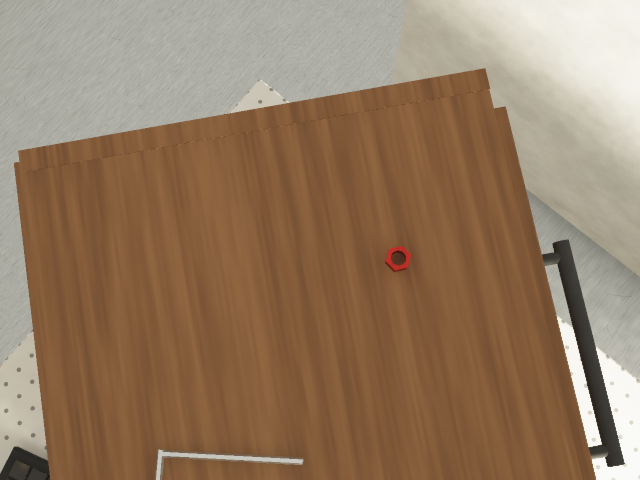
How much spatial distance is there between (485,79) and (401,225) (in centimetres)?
10.4

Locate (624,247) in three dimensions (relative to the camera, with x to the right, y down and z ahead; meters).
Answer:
(0.524, 0.013, 1.466)

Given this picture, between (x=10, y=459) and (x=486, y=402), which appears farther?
(x=10, y=459)

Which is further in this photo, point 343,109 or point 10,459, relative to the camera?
point 10,459

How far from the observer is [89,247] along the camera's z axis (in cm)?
49.2

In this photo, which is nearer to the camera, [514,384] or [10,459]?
[514,384]

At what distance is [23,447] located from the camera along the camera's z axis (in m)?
0.859

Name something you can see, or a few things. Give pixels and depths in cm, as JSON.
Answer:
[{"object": "hex key", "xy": [220, 457], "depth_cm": 46.3}]

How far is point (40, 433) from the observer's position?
0.862 metres

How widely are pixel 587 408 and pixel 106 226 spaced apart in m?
0.570

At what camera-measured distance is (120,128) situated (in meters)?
1.586

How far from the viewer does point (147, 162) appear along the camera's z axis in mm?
502

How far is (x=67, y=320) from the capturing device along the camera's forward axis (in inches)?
19.01

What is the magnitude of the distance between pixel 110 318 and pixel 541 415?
24.7cm

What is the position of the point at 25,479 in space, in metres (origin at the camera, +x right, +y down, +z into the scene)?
(-0.290, 0.236, 0.839)

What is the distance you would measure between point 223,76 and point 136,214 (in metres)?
1.151

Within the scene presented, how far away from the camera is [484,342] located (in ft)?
1.572

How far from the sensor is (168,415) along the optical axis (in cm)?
47.2
